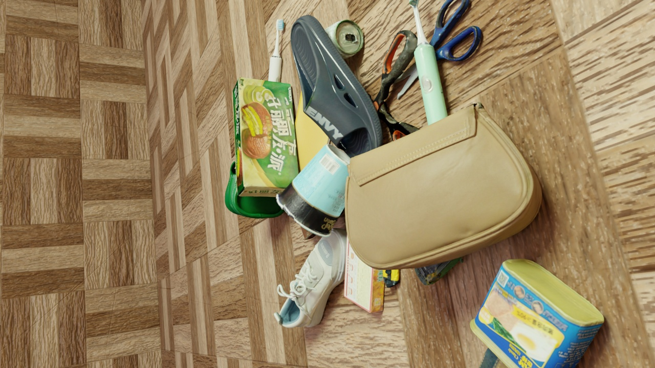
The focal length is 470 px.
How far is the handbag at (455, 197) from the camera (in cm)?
51.6
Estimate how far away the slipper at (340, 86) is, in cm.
73.2
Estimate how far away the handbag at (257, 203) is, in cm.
99.9
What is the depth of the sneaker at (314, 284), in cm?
83.6
